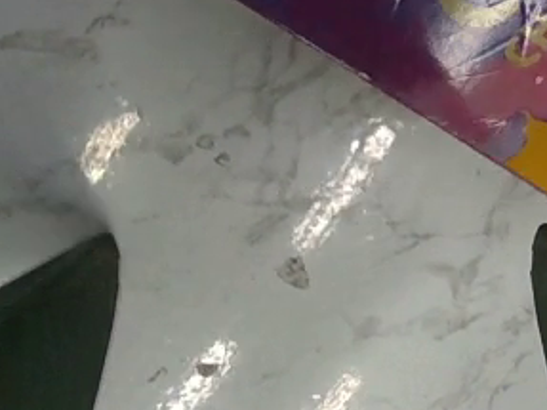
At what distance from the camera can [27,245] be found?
0.15 m

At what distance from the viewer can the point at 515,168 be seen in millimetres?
155

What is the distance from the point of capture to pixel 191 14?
131 mm

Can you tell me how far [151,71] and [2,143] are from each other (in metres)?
0.03

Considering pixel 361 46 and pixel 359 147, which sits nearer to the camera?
pixel 361 46

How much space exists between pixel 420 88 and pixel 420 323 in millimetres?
84

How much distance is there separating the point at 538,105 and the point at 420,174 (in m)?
0.03

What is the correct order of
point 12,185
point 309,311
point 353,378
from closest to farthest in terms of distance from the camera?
point 12,185, point 309,311, point 353,378

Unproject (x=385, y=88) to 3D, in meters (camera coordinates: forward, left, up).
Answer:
(0.133, -0.020, 0.021)

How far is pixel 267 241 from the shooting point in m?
0.17

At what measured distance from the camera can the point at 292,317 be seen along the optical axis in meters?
0.18

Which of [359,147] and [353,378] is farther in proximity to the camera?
[353,378]

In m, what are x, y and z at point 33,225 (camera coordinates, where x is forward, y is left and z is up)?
(0.148, 0.046, -0.004)

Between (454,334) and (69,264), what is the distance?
0.389 ft

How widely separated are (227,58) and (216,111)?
1.1cm

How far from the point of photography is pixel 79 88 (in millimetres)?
133

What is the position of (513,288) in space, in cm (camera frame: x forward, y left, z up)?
(20.2, -6.6, -2.3)

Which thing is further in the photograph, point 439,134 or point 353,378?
point 353,378

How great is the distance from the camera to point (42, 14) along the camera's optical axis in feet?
0.41

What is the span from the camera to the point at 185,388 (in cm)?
18.8

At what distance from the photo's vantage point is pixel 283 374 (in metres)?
0.20

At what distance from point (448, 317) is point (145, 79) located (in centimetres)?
11.0

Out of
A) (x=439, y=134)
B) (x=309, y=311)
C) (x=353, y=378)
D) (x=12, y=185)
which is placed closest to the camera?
(x=12, y=185)
